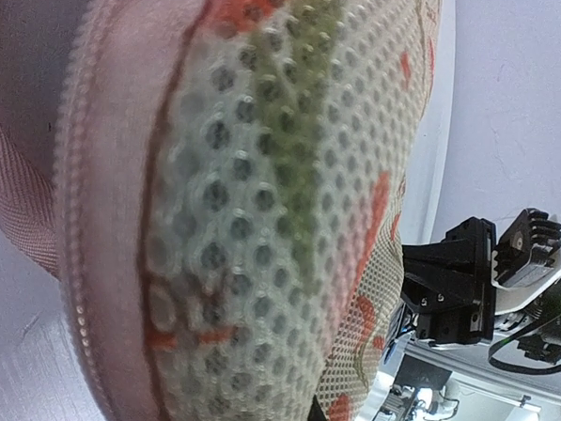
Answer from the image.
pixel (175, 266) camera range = 53 mm
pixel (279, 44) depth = 56 mm
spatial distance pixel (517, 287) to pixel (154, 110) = 220 mm
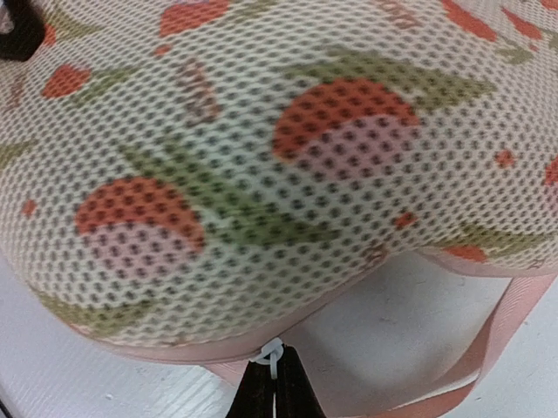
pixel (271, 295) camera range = 66 mm
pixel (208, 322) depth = 65 mm
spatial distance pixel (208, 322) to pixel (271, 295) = 16 mm
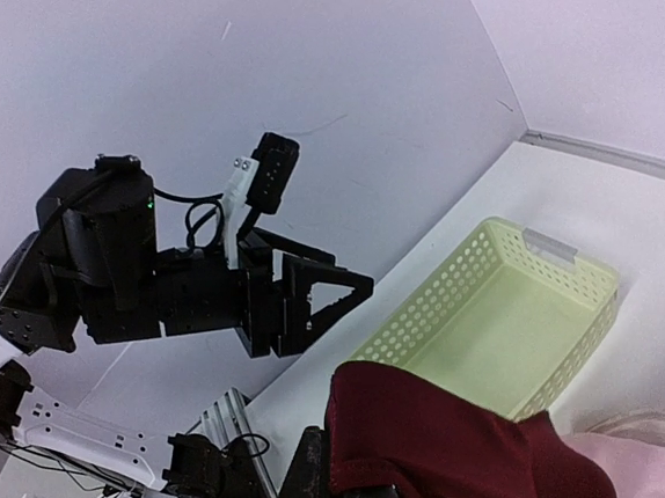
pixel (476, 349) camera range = 466 mm
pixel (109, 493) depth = 610 mm
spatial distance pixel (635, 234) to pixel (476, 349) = 262 mm
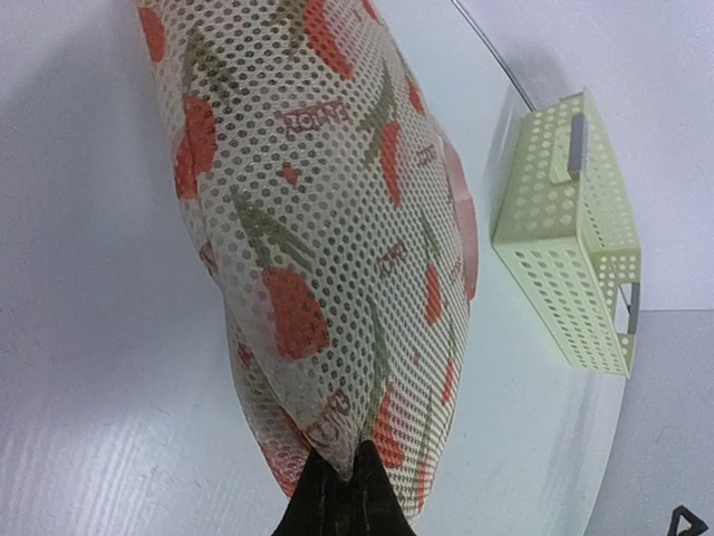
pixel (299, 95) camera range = 93 mm
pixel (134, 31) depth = 141 mm
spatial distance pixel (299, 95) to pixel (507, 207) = 269 mm
